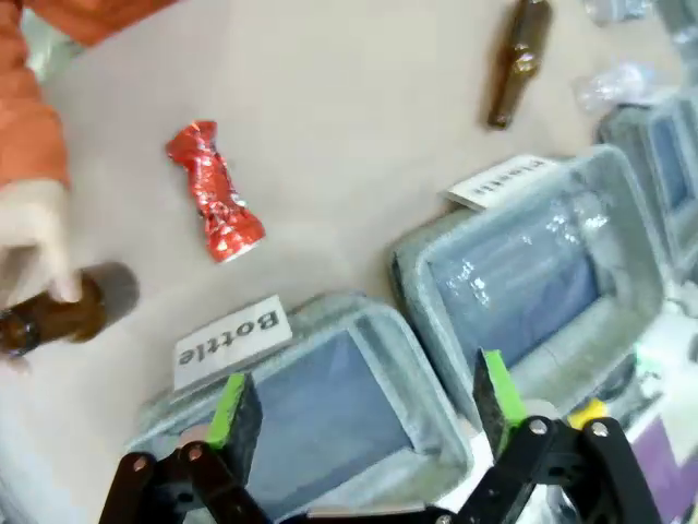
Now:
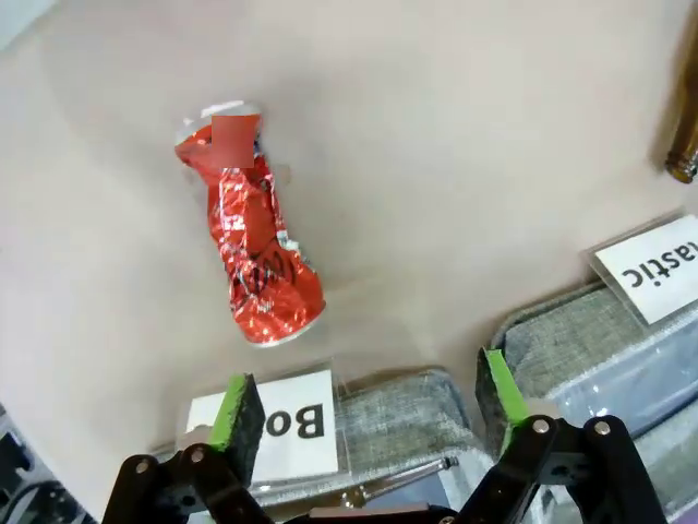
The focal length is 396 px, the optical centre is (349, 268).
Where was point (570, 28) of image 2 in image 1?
[402, 52]
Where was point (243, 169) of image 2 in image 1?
[212, 150]
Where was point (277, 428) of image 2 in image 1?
[245, 331]
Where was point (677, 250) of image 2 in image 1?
[511, 172]
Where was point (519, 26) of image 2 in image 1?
[367, 58]
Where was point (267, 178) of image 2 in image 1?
[223, 164]
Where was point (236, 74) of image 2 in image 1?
[199, 107]
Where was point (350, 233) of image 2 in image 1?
[278, 195]
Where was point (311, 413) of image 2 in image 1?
[268, 316]
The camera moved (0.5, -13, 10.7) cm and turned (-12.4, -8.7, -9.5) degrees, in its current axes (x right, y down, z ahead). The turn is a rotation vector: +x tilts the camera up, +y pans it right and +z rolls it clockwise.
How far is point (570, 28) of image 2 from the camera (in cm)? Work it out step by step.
Same point in image 1: (402, 52)
Lens distortion: too large to triangulate
Depth ≈ 20.1 cm
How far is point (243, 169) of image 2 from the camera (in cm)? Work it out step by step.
Same point in image 1: (212, 150)
Lens distortion: too large to triangulate
Depth ≈ 18.4 cm
